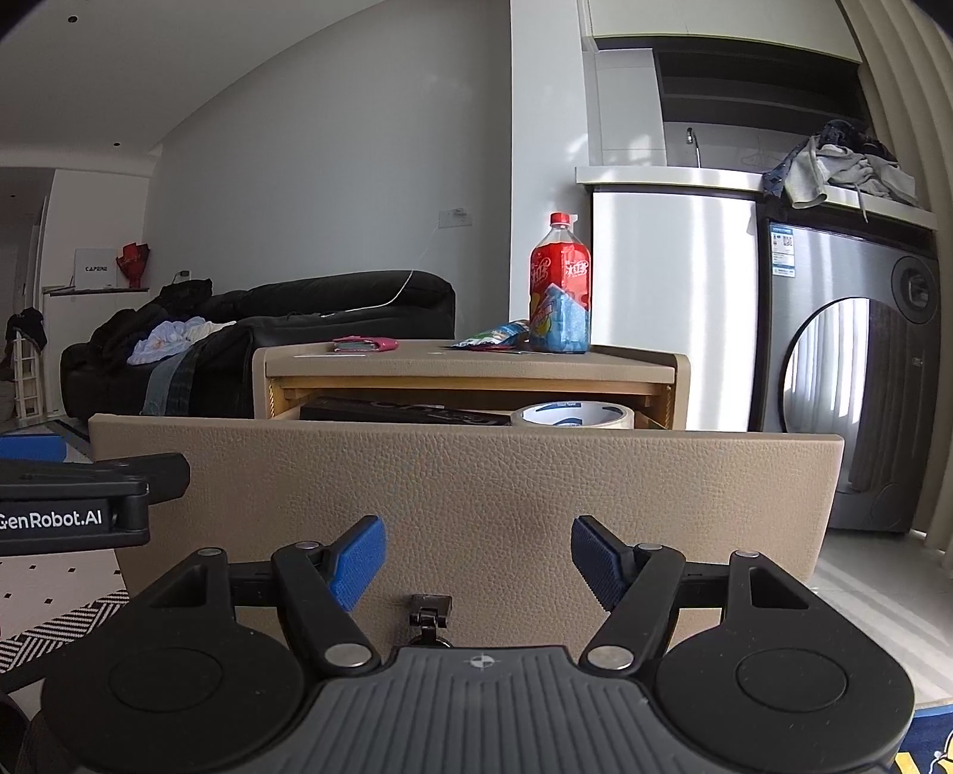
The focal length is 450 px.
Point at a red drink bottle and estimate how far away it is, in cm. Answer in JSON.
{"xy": [560, 285], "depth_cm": 58.8}
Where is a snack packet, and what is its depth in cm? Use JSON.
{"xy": [492, 335], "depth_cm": 66.8}
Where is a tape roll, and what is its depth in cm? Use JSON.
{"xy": [571, 414], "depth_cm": 33.4}
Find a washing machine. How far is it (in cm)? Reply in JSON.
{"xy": [857, 381], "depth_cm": 80.5}
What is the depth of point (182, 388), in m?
1.096
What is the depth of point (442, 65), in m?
1.684
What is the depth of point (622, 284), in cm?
108.0
